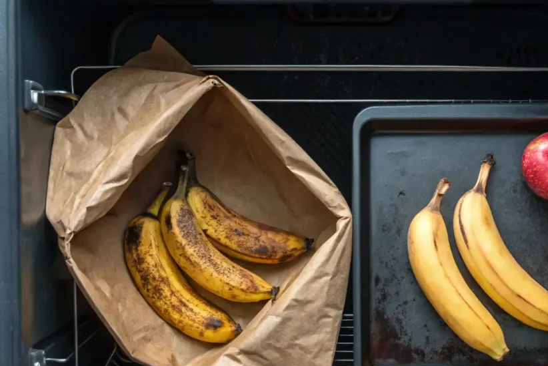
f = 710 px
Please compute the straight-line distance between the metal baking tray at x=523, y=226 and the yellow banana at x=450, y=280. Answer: Straight line: 0.115 m.
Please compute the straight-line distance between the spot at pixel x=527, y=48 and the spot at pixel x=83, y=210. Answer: Straight line: 0.568 m.
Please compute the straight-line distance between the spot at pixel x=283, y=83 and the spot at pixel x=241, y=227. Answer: Straight line: 0.200 m.
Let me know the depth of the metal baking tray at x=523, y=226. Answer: Estimated at 0.819 m.
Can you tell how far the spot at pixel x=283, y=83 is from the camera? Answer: The camera is 0.893 m from the spot at pixel x=283, y=83.
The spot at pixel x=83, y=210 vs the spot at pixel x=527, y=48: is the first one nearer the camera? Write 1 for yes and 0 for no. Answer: 1
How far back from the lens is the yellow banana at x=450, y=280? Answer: The yellow banana at x=450, y=280 sits about 0.782 m away.
